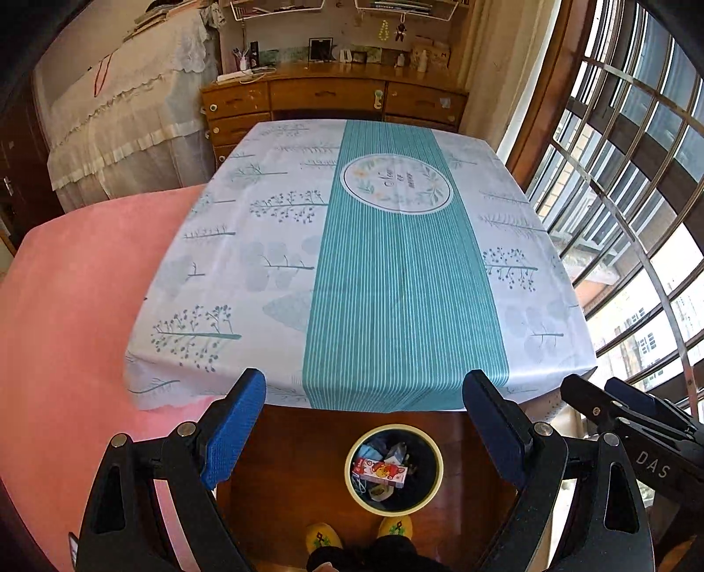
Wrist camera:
Operator: How far does the point at (571, 349) lie from the point of view of this shot?
a. 38.5 inches b. 6.9 inches c. 12.3 inches d. 21.7 inches
Robot: c.
Operator: i need the depth for the point at (203, 292)
a. 12.4 inches b. 24.2 inches c. 6.4 inches
Robot: a.
Operator: The point at (317, 523): less than 40 inches from camera?
a. No b. Yes
Robot: b.
Operator: The point at (436, 299) vs the point at (324, 73): is the first one farther from the camera?
a. No b. Yes
Robot: a.
Operator: Work out how far the point at (317, 467) is from the camera's viewpoint.
a. 30.5 inches b. 18.7 inches
Robot: a.
